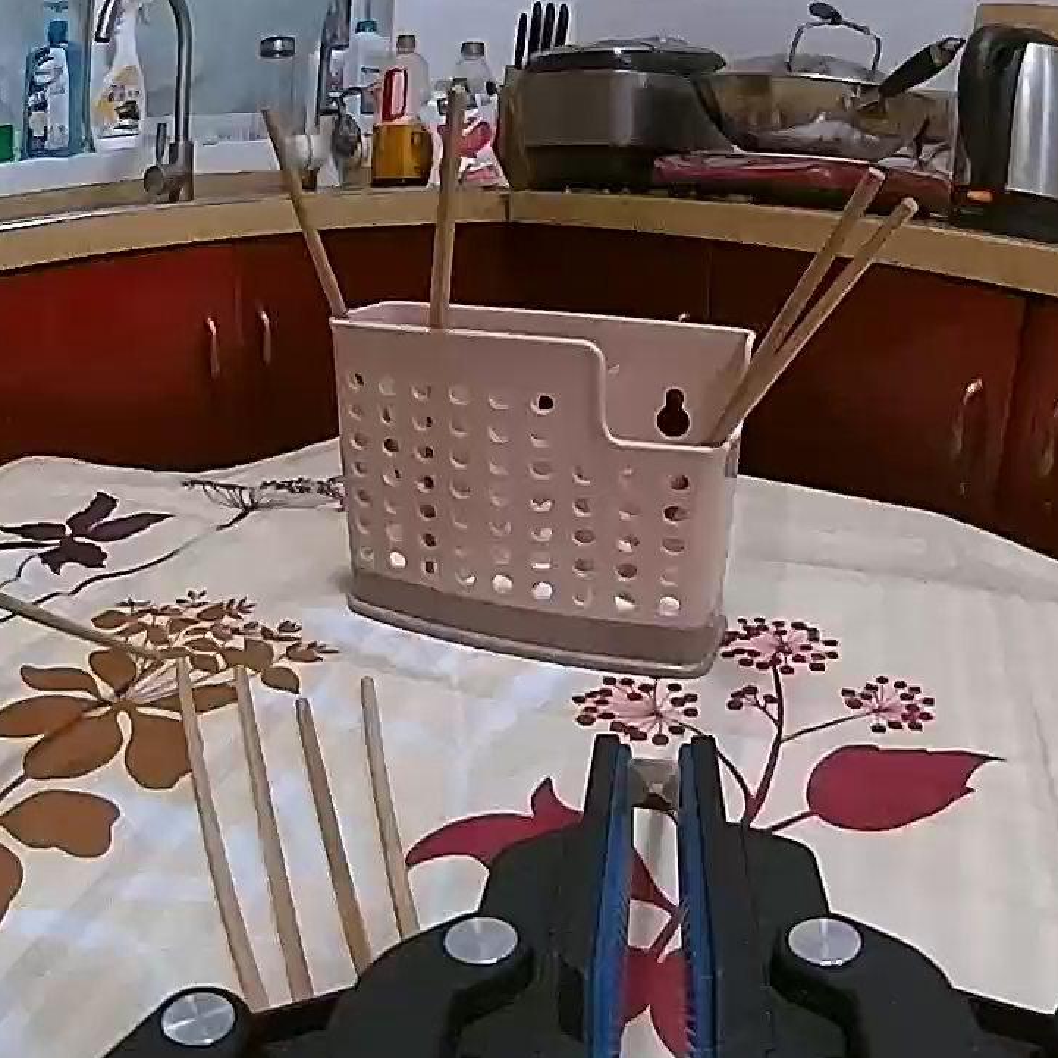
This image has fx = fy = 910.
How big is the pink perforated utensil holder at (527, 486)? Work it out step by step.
Actual size ≈ 16.0 cm
Edges: (510, 652), (543, 311)
Size in pixels = √((543 - 510)² + (652 - 311)²) = 343 px
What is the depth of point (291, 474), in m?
0.683
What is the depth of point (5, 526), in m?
0.508
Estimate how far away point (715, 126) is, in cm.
112.2
